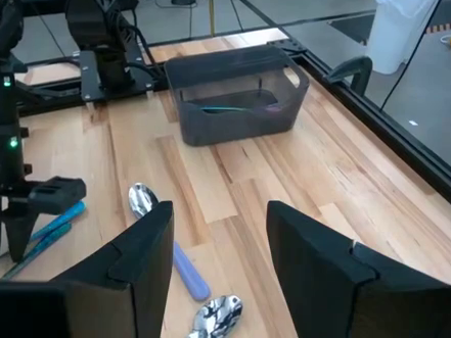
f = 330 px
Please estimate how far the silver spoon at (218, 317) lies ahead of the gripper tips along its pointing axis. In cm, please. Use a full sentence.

Along the tool axis, the silver spoon at (218, 317) sits beyond the tool tip by 13.5 cm.

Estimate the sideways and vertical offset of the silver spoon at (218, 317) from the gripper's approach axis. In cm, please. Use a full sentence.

To center the silver spoon at (218, 317) on the tool axis, the gripper moves 1.1 cm right and 18.8 cm down.

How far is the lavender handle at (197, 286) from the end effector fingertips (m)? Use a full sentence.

The lavender handle at (197, 286) lies roughly 0.254 m from the fingertips.

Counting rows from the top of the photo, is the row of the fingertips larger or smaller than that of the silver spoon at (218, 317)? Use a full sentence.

The row number is smaller for the fingertips.

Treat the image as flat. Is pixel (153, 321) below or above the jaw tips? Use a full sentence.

In the image, pixel (153, 321) is below the jaw tips.

